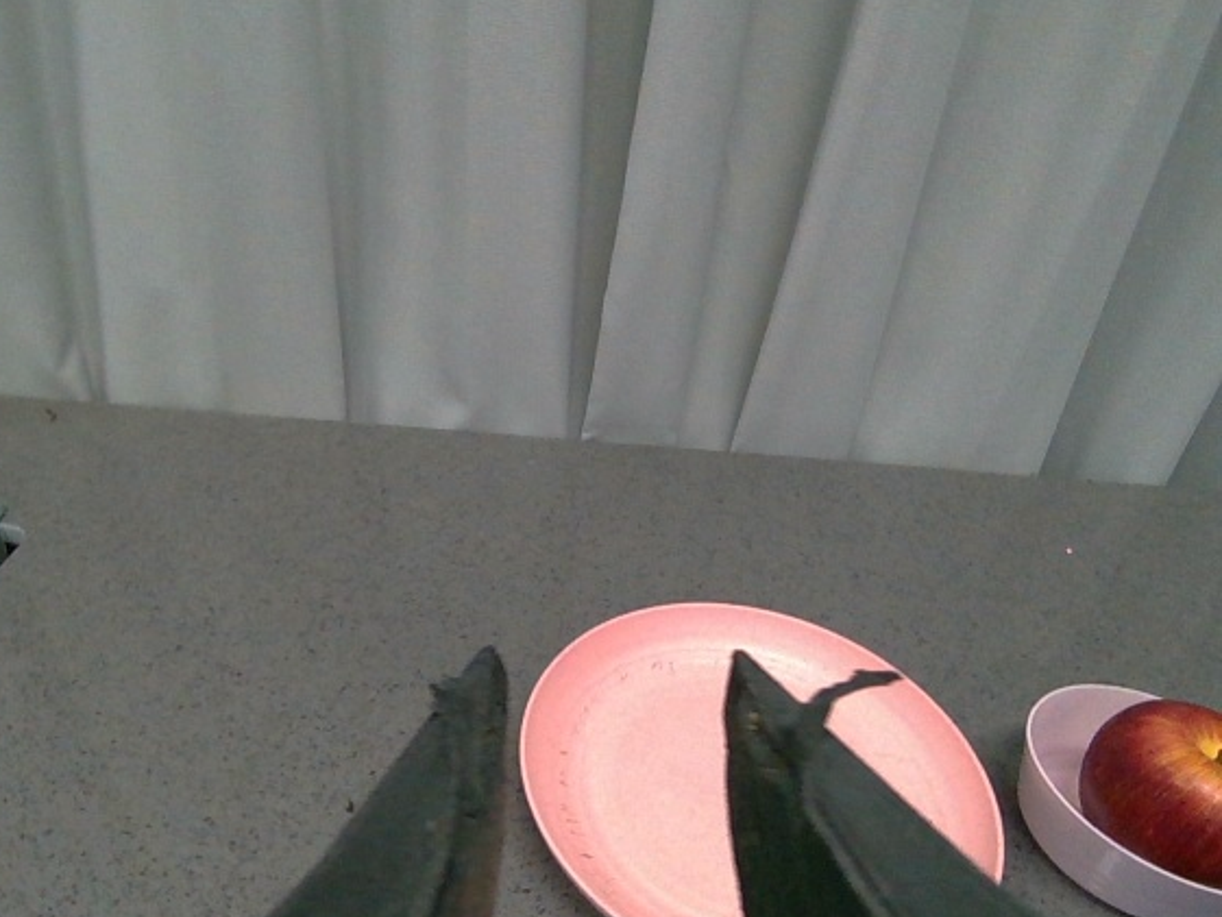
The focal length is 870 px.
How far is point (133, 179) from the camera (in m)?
0.631
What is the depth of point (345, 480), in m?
0.664
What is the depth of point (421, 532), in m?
0.611
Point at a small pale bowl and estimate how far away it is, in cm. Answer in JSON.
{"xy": [1064, 722], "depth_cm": 45.7}
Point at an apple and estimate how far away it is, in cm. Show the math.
Location: (1151, 767)
Edge pixels: (1151, 702), (1151, 861)
Size in the image = 861 - 702 = 159 px
Physical size ≈ 7.1 cm
Depth = focal length · physical size / size in the image = 870 · 7.1 / 159 = 38.8 cm
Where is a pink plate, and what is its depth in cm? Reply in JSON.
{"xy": [624, 713], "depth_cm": 46.5}
